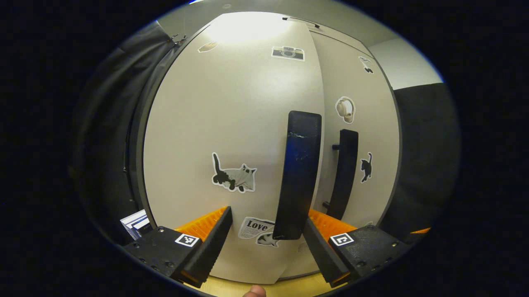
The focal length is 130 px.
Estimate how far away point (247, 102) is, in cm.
14.3
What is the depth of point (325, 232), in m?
0.082
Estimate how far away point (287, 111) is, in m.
0.143
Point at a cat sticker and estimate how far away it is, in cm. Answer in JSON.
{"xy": [233, 177], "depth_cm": 14.1}
